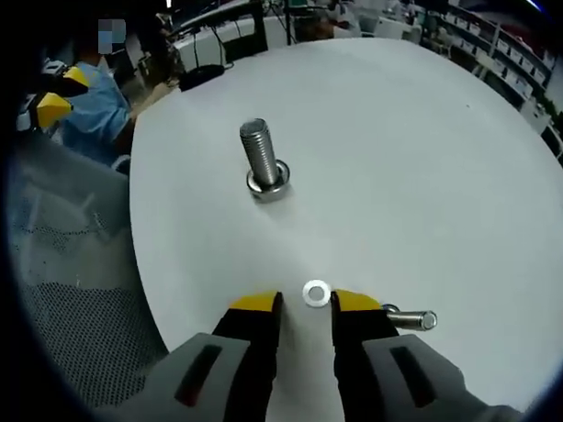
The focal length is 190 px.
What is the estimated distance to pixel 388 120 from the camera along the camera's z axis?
0.654 feet

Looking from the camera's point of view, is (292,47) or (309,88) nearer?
(309,88)

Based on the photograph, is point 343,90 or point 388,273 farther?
point 343,90

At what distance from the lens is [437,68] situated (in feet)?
1.07

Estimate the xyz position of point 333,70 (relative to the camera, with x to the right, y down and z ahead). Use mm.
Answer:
(94, -271, 290)

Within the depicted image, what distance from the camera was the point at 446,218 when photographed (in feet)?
0.43

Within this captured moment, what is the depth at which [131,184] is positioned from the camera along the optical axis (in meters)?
0.21

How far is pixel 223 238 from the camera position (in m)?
0.15

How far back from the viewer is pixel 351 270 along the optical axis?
0.419 feet

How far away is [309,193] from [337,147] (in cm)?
6.4

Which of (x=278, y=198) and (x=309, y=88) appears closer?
(x=278, y=198)

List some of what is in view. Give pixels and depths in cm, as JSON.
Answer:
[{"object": "stud", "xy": [260, 158], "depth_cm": 12.8}, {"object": "loose bolt", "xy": [412, 318], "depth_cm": 6.9}, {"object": "white table", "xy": [432, 161], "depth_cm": 16.2}, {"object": "washer", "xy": [315, 293], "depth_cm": 12.4}]

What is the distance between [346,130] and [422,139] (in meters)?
0.10

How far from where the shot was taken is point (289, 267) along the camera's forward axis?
136 millimetres

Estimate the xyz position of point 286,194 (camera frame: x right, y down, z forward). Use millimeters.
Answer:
(4, -14, 165)

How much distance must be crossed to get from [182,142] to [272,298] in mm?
234

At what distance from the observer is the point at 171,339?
0.380 ft

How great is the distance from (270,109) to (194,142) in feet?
0.36
